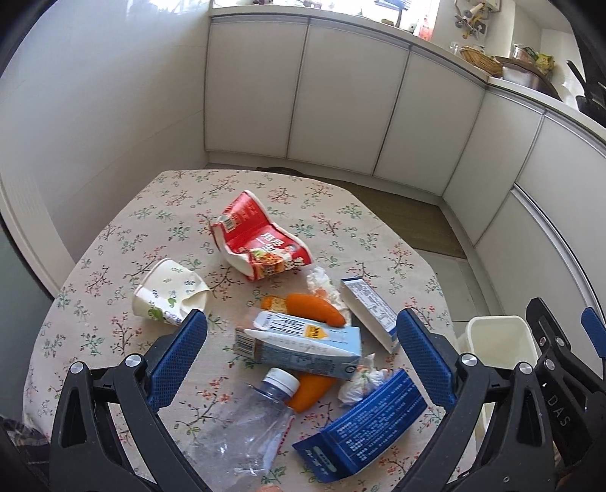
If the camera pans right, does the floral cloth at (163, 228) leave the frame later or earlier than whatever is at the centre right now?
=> earlier
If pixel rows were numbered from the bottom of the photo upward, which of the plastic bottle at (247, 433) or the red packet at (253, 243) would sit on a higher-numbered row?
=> the red packet
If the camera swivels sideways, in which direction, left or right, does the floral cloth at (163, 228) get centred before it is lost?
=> left
